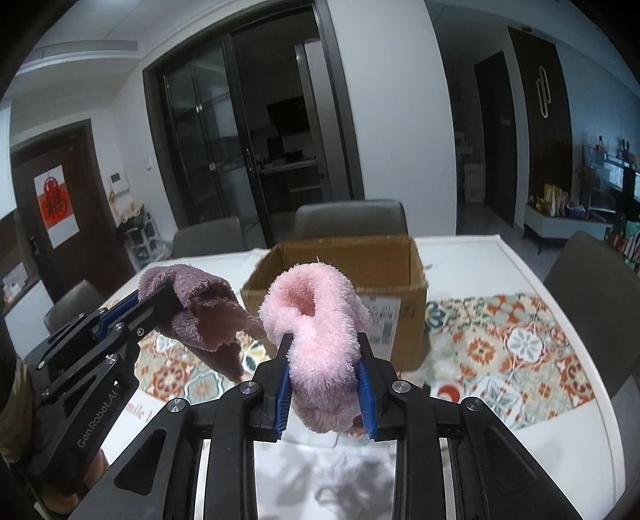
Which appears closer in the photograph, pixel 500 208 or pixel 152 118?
pixel 152 118

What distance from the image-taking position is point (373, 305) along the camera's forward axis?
273 mm

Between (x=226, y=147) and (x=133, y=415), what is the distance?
5.792ft

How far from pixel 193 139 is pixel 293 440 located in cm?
205.9

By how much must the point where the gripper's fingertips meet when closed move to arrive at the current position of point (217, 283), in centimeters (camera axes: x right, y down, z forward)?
(-6.6, -3.2, 1.2)

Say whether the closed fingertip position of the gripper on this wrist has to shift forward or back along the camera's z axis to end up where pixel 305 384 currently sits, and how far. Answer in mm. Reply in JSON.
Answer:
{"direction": "back", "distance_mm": 44}

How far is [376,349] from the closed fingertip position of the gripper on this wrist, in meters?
0.203

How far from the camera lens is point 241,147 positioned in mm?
1494

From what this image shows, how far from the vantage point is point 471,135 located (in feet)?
8.784

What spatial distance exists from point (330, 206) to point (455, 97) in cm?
365.0

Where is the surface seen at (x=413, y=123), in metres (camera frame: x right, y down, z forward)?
(0.510, -0.871, 1.146)

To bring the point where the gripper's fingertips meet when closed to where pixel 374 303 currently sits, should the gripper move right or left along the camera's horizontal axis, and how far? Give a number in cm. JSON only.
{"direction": "right", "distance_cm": 5.6}

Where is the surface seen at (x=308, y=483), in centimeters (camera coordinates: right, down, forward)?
(-1.8, 24.3, 21.3)

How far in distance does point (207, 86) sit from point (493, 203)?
11.422 feet

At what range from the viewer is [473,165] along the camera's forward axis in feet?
8.930

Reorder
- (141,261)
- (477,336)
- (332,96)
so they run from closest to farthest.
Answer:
(477,336) < (332,96) < (141,261)

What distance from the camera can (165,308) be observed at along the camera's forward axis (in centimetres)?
12.6

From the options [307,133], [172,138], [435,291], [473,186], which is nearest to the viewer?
[435,291]

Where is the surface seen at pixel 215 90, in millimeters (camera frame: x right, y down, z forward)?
(-783, -1346, 1290)

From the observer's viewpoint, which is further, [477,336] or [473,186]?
[473,186]

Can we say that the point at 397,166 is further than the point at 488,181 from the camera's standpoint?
No

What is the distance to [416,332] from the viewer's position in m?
0.284

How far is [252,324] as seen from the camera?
0.158 m

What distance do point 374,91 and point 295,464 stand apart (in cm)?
156.7

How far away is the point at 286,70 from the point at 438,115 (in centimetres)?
275.0

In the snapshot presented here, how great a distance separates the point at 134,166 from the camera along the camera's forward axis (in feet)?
5.205

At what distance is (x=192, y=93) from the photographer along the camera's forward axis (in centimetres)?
131.0
